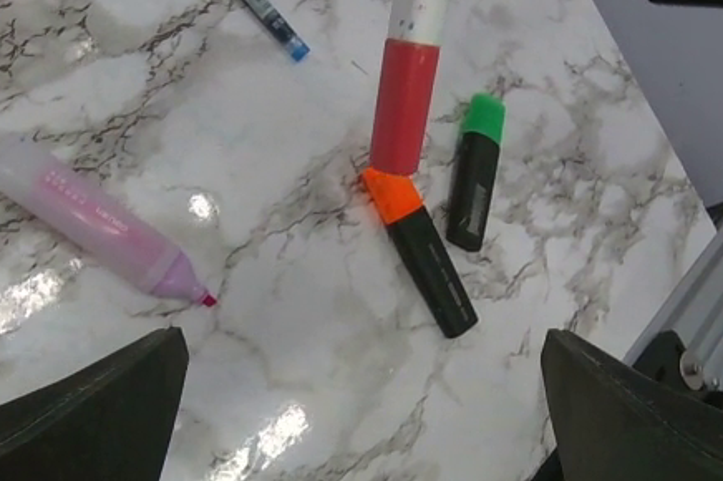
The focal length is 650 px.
How long is the red plastic cap, as best you can tell? Use centimetres. Tell me briefly.
I'd put the red plastic cap at 2.9 centimetres.
How wide do my fingers need to spread to hold the red plastic cap? Use centimetres. Tell me briefly.
1.2 centimetres or so.
